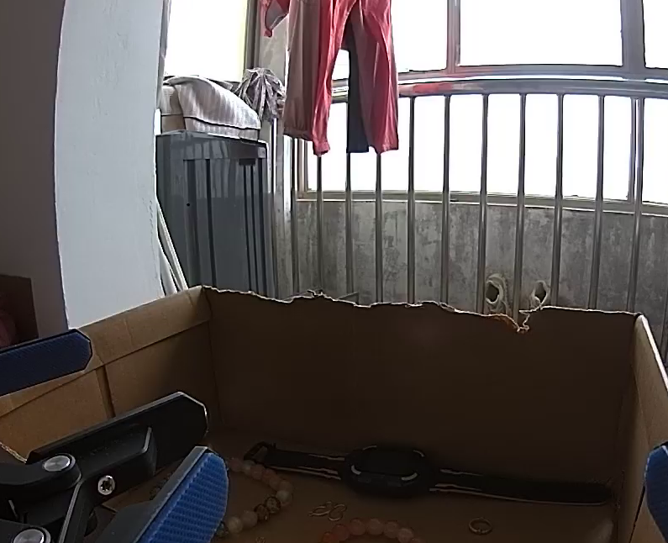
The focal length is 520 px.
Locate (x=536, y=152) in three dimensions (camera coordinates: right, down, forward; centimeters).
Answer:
(75.5, -46.7, 183.5)

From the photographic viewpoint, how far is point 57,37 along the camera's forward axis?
0.924 metres

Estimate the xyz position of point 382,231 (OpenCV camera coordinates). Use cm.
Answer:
(20.4, -16.9, 219.3)

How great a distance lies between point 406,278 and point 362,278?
0.204 metres

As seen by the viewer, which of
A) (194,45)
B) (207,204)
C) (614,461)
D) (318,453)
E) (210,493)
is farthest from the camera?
(194,45)

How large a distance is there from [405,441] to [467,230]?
5.816 feet

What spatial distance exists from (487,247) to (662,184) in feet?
2.420

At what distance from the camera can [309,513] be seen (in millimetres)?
305

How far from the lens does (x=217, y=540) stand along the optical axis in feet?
0.922

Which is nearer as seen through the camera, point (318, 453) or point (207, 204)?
point (318, 453)

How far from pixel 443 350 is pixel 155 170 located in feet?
3.806

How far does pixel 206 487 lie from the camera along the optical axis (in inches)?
4.40

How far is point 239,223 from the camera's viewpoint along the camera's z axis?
1.596m

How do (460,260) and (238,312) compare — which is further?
(460,260)

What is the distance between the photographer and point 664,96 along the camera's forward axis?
1529 millimetres

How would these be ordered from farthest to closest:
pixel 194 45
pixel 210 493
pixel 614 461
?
1. pixel 194 45
2. pixel 614 461
3. pixel 210 493

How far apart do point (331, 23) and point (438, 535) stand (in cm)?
160.4

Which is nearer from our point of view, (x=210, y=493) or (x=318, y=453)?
(x=210, y=493)

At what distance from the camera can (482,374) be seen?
316 millimetres

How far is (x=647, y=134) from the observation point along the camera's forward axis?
1.595m

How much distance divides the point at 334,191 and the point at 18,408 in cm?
206.9

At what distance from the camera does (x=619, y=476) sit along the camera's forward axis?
0.864 ft

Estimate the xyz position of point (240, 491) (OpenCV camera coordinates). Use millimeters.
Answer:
(-69, 147, 329)
